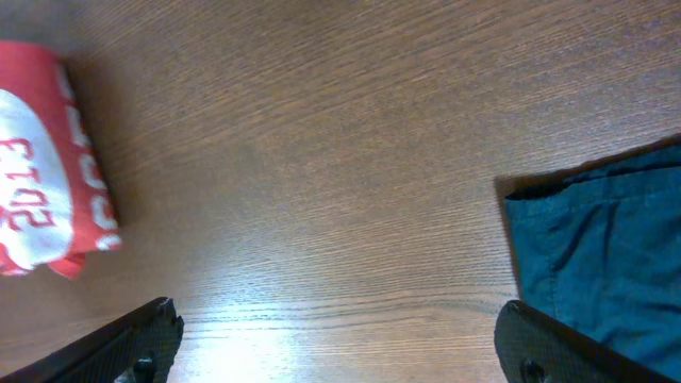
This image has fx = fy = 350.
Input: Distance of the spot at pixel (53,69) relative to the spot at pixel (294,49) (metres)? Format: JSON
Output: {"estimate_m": 0.212}
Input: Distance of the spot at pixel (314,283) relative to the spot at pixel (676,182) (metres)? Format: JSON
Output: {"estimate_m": 0.237}
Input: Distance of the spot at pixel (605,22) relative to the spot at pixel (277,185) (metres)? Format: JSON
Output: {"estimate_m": 0.222}
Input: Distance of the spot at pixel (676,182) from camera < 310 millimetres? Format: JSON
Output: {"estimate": true}
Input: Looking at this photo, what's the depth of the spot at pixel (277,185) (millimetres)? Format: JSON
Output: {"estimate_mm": 266}
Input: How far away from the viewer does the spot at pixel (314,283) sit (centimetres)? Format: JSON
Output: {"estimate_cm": 28.4}
